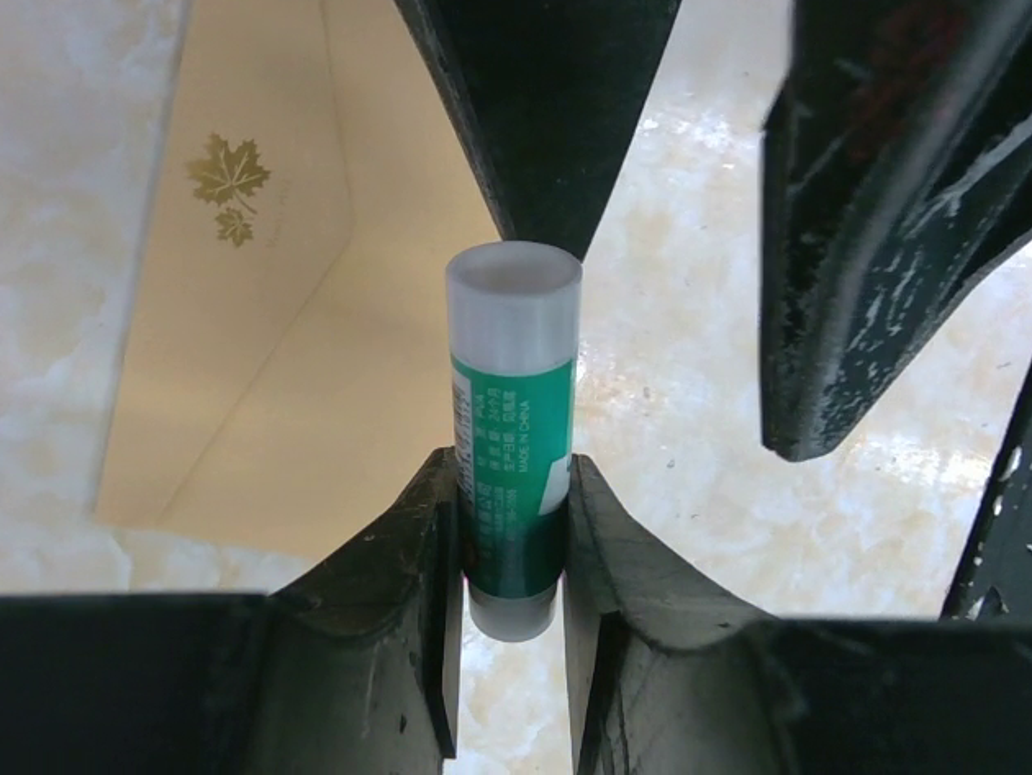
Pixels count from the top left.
I'm wondering whether the glue stick at (513,279) is less wide than 30 mm. Answer yes or no.
Answer: yes
Determine whether the envelope at (282,421) or the glue stick at (513,279) is closer to the camera.
Answer: The glue stick is nearer.
How far is the small white cap at (513,620) from where the picture was taken in mm?
Answer: Roughly 128 mm from the viewpoint.
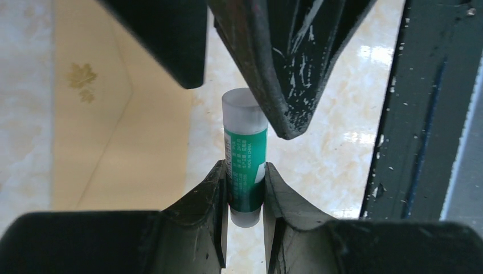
Determine whether the glue stick at (245,123) or the small white cap at (245,220) is closer to the camera.
Answer: The glue stick is nearer.
How far is the envelope at (123,105) from where the picture was taken in mm?
Answer: Roughly 212 mm from the viewpoint.
